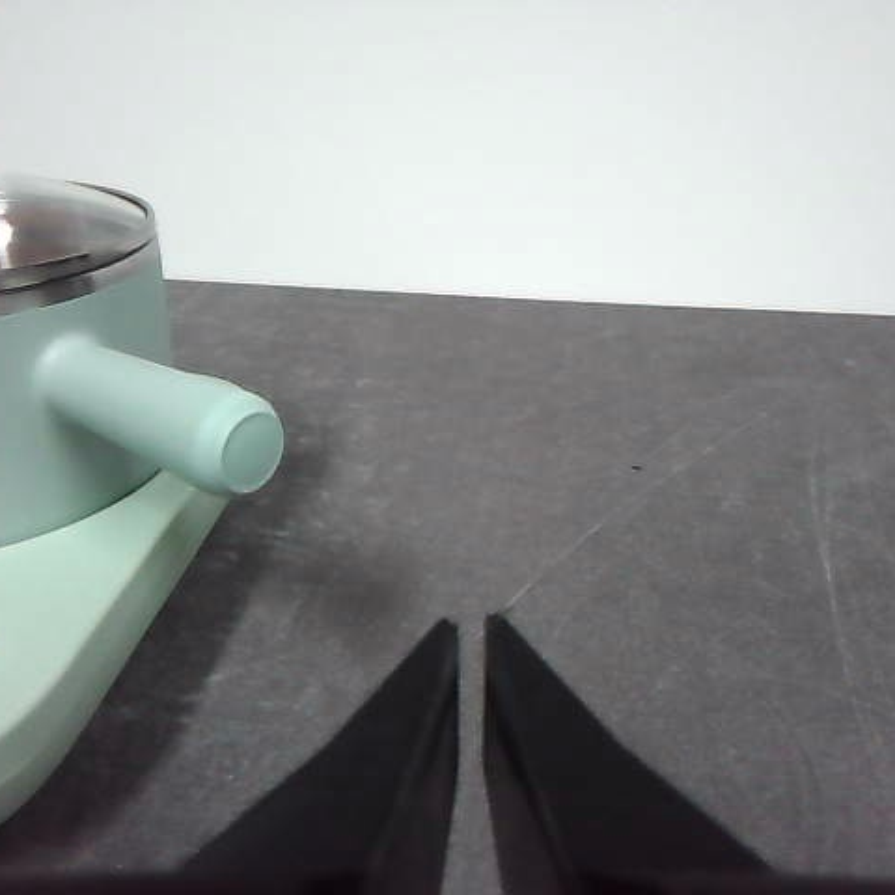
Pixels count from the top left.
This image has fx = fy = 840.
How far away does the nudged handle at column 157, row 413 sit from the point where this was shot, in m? 0.24 m
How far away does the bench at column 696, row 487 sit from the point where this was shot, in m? 0.44 m
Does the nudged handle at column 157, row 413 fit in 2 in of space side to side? yes
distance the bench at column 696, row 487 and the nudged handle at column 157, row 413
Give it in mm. 293 mm
